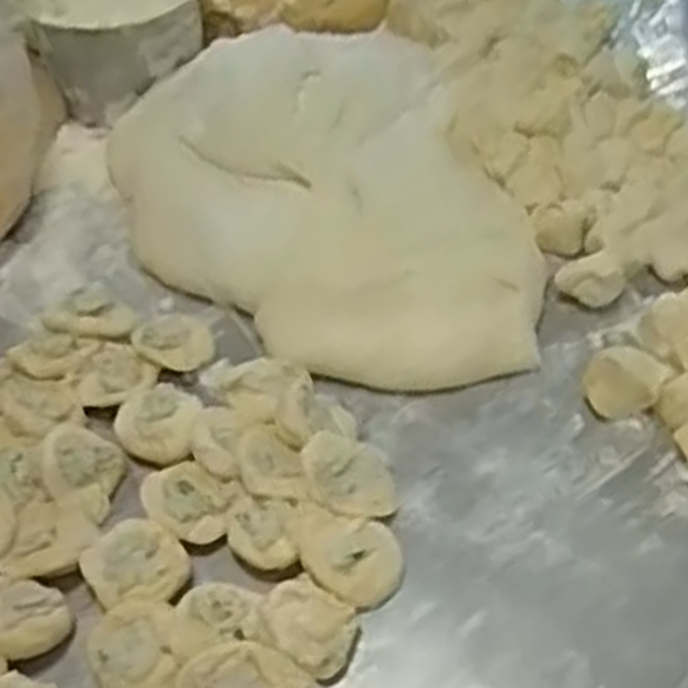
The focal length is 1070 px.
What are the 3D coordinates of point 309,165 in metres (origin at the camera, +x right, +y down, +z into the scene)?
(-0.023, -0.124, 0.785)

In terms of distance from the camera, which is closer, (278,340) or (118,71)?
(278,340)

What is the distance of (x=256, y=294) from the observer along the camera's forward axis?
74.2 cm

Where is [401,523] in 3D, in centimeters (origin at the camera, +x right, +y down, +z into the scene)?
(3.3, 10.5, 61.3)

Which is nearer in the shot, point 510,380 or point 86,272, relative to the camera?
point 510,380

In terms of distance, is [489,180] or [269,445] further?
[489,180]

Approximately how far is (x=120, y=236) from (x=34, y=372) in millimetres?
164

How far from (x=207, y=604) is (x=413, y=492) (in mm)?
147

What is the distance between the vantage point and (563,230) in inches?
31.20

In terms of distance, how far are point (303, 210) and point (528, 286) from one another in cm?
16.4

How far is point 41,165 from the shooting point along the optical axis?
0.896m

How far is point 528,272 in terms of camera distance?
75.2 centimetres

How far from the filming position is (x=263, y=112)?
82.7 centimetres

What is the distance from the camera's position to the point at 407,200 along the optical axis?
0.771 m

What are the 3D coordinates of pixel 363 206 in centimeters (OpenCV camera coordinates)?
(1.5, -9.4, 76.4)

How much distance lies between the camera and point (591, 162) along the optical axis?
2.752 ft

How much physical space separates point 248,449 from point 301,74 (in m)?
0.355

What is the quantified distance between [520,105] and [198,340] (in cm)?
36.7

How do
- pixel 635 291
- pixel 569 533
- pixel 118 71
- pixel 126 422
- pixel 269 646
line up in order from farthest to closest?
1. pixel 118 71
2. pixel 635 291
3. pixel 126 422
4. pixel 569 533
5. pixel 269 646

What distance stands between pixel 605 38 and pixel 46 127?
0.515 m

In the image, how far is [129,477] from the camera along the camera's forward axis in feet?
2.149

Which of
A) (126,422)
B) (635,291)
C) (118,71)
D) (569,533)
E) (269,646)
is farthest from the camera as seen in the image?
(118,71)

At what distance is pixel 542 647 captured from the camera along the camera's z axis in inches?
21.56
